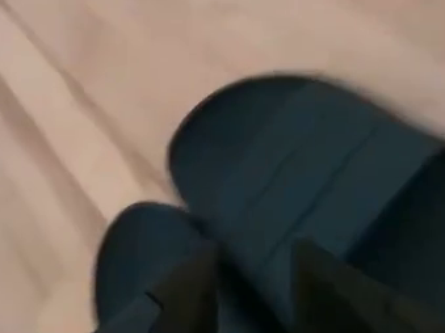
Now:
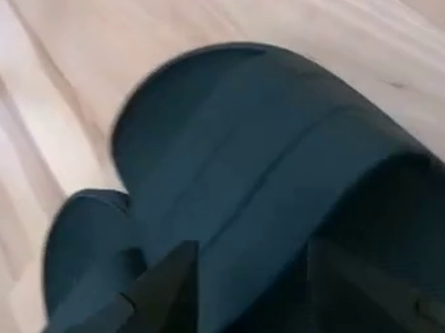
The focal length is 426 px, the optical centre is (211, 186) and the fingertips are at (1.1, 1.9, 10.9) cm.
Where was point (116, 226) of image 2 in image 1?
[174, 234]
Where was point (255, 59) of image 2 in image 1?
[310, 85]
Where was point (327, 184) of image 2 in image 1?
[384, 185]
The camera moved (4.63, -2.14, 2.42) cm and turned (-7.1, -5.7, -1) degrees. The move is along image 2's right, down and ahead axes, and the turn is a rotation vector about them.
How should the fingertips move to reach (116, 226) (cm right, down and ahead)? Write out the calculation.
Match in image 1: (174, 234)
Lens distortion: small
Corrected for the turn = (174, 234) rotated by (7.1, 5.7, 1) degrees = (216, 181)
Parallax in x = 216 - 116 = 100 px
Pixels from centre = 216 - 211 = 5 px
Depth = (focal length · move right - pixels from centre · move ahead) / parallax = (426 · 4.63 - 5 · 2.42) / 100 = (1972.38 - 12.1) / 100 = 1960.28 / 100 = 19.6 cm
Right of the camera = (x - centre x) · depth / focal length = (116 - 211) · 19.6 / 426 = -4.4 cm
Down from the camera = (y - centre y) · depth / focal length = (226 - 186) · 19.6 / 426 = 1.8 cm
From the fingertips = (right, down, depth) - fingertips = (-4.4, 1.8, 19.6) - (1.1, 1.9, 10.9) = (-5.5, -0.1, 8.7) cm
Between the fingers? no
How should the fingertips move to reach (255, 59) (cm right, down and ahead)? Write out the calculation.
Match in image 1: (310, 85)
Lens distortion: small
Corrected for the turn = (310, 85) rotated by (7.1, 5.7, 1) degrees = (363, 26)
Parallax in x = 363 - 255 = 108 px
Pixels from centre = 363 - 211 = 152 px
Depth = (focal length · move right - pixels from centre · move ahead) / parallax = (426 · 4.63 - 152 · 2.42) / 108 = (1972.38 - 367.84) / 108 = 1604.54 / 108 = 14.9 cm
Right of the camera = (x - centre x) · depth / focal length = (255 - 211) · 14.9 / 426 = 1.5 cm
Down from the camera = (y - centre y) · depth / focal length = (59 - 186) · 14.9 / 426 = -4.4 cm
From the fingertips = (right, down, depth) - fingertips = (1.5, -4.4, 14.9) - (1.1, 1.9, 10.9) = (0.4, -6.3, 4.0) cm
Between the fingers? no
